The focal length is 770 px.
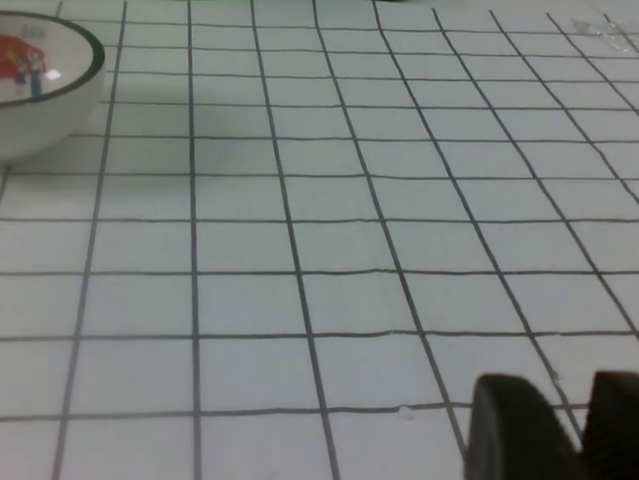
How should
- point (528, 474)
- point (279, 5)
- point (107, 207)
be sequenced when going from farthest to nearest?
1. point (279, 5)
2. point (107, 207)
3. point (528, 474)

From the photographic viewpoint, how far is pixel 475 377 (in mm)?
316

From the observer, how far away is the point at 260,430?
0.928ft

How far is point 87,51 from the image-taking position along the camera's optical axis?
1.320 ft

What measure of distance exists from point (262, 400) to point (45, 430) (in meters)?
0.08

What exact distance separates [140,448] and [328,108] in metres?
0.27

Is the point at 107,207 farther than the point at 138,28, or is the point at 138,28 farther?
the point at 138,28

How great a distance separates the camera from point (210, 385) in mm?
297

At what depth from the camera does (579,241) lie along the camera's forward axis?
1.306ft

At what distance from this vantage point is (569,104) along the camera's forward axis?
1.708ft

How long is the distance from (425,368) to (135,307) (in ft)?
0.41

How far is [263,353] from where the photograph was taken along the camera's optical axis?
314 mm

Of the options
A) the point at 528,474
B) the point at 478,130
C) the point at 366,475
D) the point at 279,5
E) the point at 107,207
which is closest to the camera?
the point at 528,474

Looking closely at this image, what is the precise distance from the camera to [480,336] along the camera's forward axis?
0.34 m

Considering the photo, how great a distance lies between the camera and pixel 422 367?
317 mm

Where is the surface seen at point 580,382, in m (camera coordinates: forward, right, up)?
(0.320, 0.105, -0.057)

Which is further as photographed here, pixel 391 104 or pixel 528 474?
pixel 391 104

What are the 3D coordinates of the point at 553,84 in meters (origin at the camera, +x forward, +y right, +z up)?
(0.543, 0.161, 0.108)

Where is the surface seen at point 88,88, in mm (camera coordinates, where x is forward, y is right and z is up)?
(372, -113, 74)

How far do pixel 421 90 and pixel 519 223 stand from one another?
0.15 m

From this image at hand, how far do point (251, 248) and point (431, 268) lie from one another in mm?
86

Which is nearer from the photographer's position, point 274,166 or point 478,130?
point 274,166

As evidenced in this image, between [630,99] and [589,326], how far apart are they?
0.808 feet
